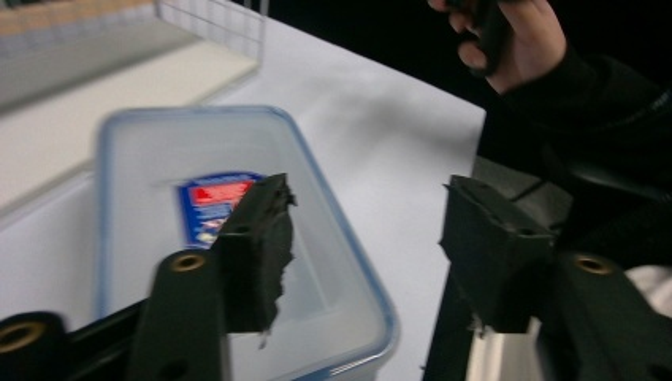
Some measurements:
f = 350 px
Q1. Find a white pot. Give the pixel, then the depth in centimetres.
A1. I can't find the white pot in this picture.

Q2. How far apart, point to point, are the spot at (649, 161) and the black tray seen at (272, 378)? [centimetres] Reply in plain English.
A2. No black tray in view, so I can't say.

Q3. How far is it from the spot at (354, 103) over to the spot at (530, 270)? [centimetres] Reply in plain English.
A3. roughly 37.5 cm

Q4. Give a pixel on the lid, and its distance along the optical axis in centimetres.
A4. (151, 159), 19.0 cm

